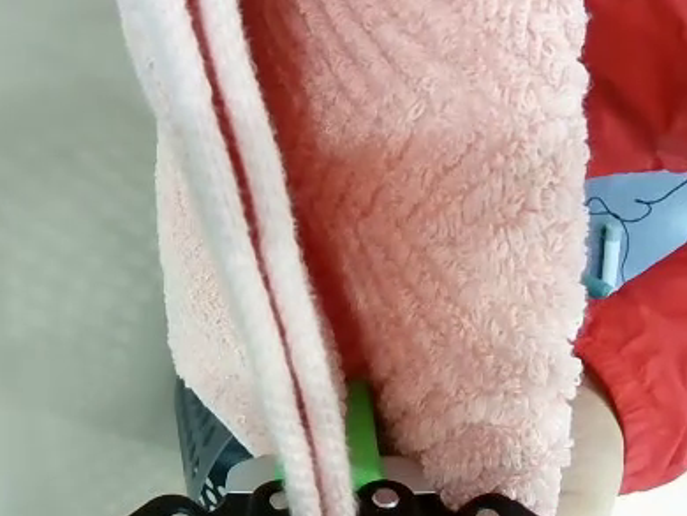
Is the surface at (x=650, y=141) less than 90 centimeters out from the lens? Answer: Yes.
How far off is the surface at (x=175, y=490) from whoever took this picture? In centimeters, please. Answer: 55.5 centimeters.
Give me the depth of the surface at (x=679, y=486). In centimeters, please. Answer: 95.3 centimeters.
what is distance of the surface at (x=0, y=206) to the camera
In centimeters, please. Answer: 43.5 centimeters.
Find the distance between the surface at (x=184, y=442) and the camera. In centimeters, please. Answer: 47.9 centimeters.
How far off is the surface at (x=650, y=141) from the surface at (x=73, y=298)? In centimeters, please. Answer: 48.3 centimeters.
